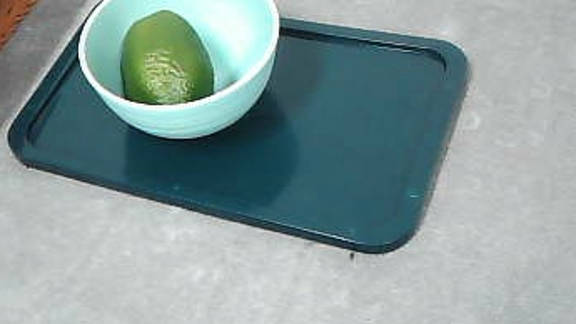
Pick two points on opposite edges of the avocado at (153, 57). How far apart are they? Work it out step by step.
Physical span ≈ 5.3 cm
Edge pixels: (122, 57), (209, 57)
Span in pixels = 209 − 122 = 87 px
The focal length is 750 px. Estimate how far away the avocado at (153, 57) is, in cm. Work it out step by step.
Depth = focal length × physical span ÷ span in pixels = 750 × 5.3 ÷ 87 = 45.7 cm
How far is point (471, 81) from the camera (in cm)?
47.1
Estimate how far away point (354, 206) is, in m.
0.425
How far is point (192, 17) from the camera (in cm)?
48.5
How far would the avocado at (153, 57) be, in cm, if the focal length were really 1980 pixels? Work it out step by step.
Depth = focal length × physical span ÷ span in pixels = 1980 × 5.3 ÷ 87 = 120.6 cm
